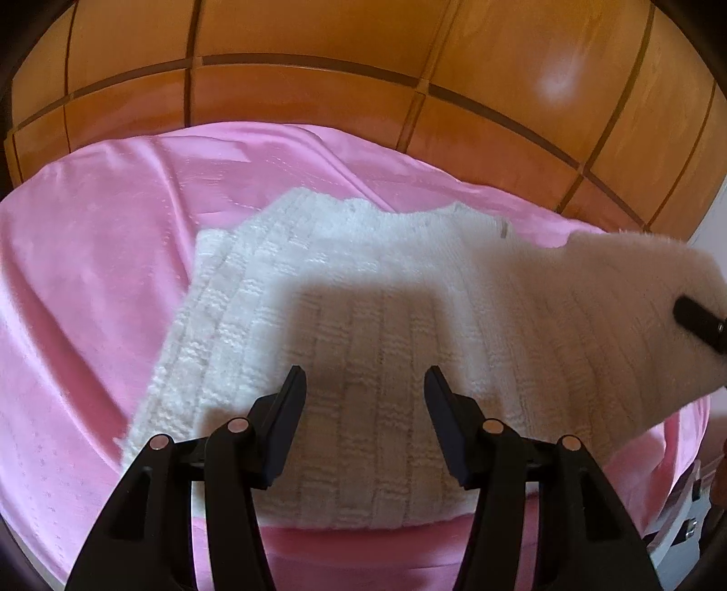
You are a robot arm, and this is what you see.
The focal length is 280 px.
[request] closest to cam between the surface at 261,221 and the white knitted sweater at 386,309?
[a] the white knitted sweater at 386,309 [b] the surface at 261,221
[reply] a
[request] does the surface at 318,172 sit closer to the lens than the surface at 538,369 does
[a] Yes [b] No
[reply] b
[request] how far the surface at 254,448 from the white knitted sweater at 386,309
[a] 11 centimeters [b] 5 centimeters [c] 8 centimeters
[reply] a
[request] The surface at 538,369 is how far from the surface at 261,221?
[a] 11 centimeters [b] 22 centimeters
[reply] b
